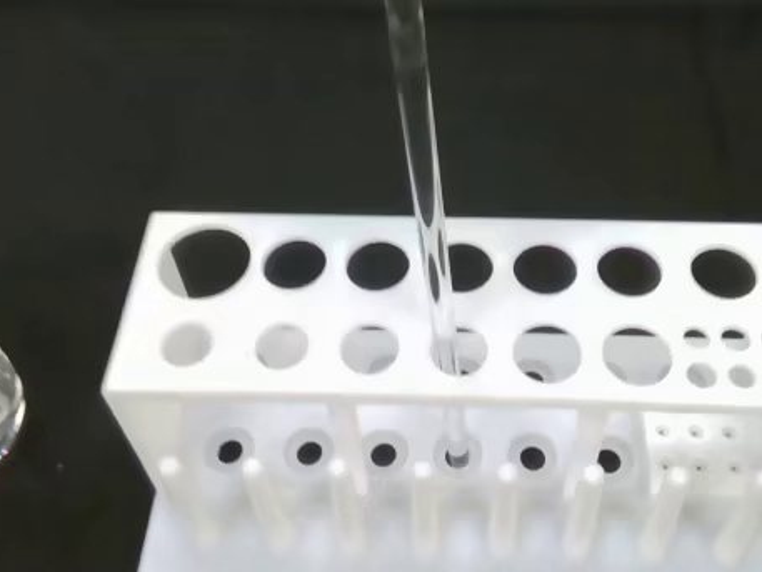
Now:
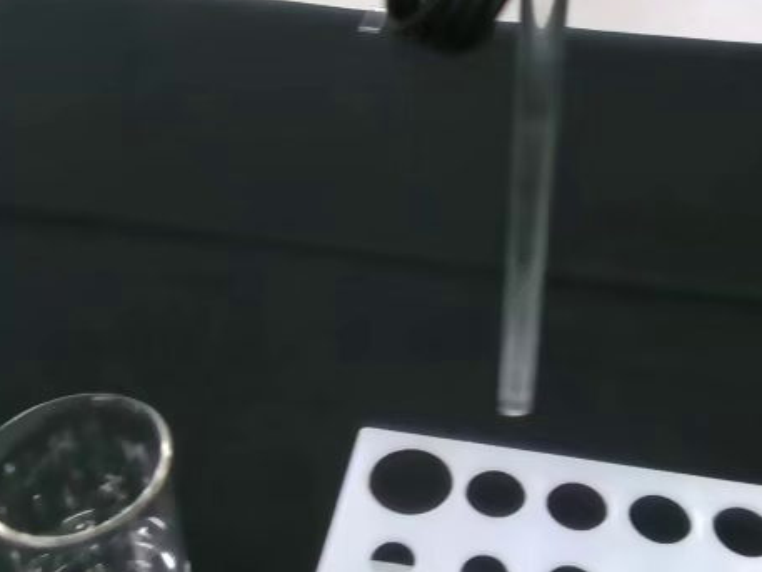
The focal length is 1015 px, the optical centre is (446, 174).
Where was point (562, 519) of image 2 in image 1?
[361, 281]
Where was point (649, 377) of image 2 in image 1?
[485, 105]
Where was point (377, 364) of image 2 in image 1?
[201, 124]
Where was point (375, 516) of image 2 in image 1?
[168, 303]
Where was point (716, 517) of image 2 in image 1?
[518, 259]
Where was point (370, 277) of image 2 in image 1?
[189, 29]
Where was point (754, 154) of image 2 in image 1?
out of view
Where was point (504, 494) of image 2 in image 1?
[304, 263]
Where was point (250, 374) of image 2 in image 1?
[65, 149]
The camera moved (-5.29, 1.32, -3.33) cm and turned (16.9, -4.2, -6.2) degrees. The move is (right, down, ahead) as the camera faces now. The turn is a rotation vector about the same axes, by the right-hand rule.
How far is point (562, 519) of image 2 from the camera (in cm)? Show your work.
Same point in image 1: (361, 281)
Lens distortion: small
Corrected for the turn = (361, 281) rotated by (-16.9, 4.2, 6.2) degrees = (403, 595)
Disparity in x = 403 - 562 = -159 px
Pixels from centre = 403 - 446 = -43 px
Depth = (focal length · move right - pixels from centre · move ahead) / disparity = (1015 · (-5.29) - (-43) · (-3.33)) / (-159) = (-5369.35 - 143.19) / (-159) = -5512.54 / (-159) = 34.7 cm
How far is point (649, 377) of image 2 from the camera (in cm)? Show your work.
Same point in image 1: (485, 105)
Lens distortion: small
Corrected for the turn = (485, 105) rotated by (-16.9, 4.2, 6.2) degrees = (553, 418)
Disparity in x = 553 - 649 = -96 px
Pixels from centre = 553 - 446 = 107 px
Depth = (focal length · move right - pixels from centre · move ahead) / disparity = (1015 · (-5.29) - 107 · (-3.33)) / (-96) = (-5369.35 - (-356.31)) / (-96) = -5013.04 / (-96) = 52.2 cm
